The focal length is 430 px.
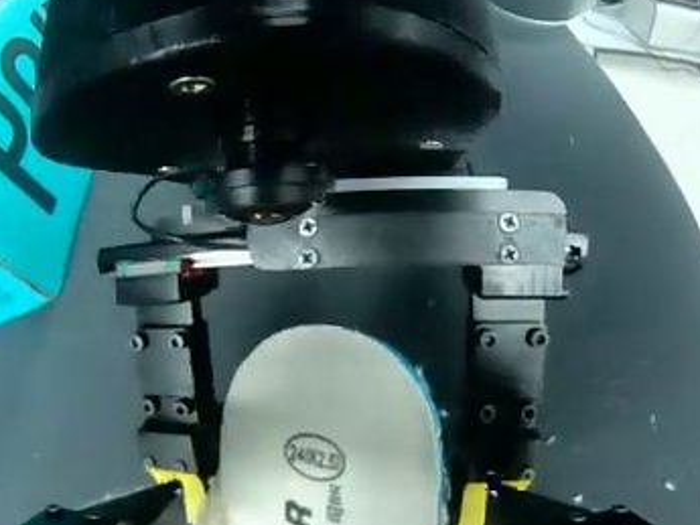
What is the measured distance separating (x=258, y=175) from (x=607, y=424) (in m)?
0.16

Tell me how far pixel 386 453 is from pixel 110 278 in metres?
0.20

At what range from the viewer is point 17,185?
8.01 inches

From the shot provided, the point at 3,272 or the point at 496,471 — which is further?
the point at 3,272

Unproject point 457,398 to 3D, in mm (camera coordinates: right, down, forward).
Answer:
(42, 51, 155)

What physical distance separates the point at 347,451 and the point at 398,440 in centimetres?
1.2

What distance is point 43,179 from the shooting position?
0.752 ft

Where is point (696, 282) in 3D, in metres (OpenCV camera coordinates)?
(0.171, 0.000, 0.161)

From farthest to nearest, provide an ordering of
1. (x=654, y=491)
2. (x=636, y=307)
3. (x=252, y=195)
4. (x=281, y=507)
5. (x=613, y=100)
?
(x=613, y=100) → (x=636, y=307) → (x=654, y=491) → (x=281, y=507) → (x=252, y=195)

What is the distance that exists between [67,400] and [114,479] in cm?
5.7

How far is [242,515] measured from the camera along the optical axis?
0.302 ft

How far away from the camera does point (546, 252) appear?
3.65 inches

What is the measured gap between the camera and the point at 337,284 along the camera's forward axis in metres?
0.19

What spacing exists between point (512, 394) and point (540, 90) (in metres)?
0.22

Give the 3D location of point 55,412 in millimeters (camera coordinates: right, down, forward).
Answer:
(-162, 75, 184)

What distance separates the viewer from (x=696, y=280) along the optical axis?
161mm

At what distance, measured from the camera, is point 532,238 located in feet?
0.30

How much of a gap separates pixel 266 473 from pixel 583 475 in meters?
0.12

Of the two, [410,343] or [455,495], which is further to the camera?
[410,343]

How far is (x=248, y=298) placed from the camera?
194mm

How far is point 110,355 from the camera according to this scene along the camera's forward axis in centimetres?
19.4

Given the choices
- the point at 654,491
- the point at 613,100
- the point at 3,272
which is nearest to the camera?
the point at 654,491
